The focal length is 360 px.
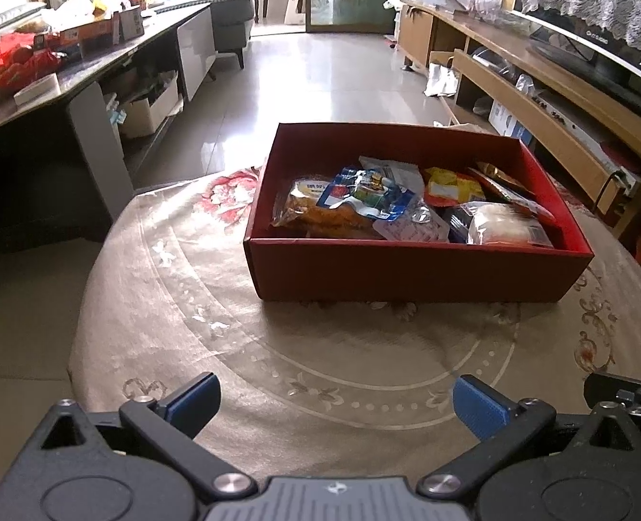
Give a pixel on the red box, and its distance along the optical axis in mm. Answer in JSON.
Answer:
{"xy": [420, 273], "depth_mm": 259}

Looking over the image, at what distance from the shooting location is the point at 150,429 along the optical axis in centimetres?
7.4

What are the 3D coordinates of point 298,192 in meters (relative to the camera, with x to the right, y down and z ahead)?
(-0.018, -0.058, 0.302)

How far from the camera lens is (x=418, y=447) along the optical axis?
0.21m

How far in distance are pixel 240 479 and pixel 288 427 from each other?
17.7cm

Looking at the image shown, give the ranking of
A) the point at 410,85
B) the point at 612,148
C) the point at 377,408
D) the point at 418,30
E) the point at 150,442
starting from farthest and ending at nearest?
1. the point at 410,85
2. the point at 418,30
3. the point at 612,148
4. the point at 377,408
5. the point at 150,442

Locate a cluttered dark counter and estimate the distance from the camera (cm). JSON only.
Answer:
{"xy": [93, 70], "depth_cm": 46.6}

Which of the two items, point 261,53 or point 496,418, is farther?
point 261,53

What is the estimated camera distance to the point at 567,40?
0.75m

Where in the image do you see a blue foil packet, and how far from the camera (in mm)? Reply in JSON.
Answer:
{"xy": [371, 191], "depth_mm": 292}

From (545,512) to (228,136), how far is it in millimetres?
1167

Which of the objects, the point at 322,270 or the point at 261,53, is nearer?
the point at 322,270

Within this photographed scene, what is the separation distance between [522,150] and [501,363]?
242 mm

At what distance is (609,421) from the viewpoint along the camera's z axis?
6.5 centimetres

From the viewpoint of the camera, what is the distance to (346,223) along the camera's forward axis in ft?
0.94

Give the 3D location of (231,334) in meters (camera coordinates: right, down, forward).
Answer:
(-0.070, 0.057, 0.271)

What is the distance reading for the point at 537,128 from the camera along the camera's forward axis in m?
0.55

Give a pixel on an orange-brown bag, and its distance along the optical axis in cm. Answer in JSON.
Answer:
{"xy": [318, 215], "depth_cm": 29.2}

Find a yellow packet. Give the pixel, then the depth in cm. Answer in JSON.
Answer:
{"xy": [448, 183], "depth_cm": 33.7}

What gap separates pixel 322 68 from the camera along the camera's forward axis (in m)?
1.58

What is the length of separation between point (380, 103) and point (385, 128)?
101.9 cm

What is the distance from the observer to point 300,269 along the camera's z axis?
25.9 cm

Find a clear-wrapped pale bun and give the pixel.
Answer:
[501,227]
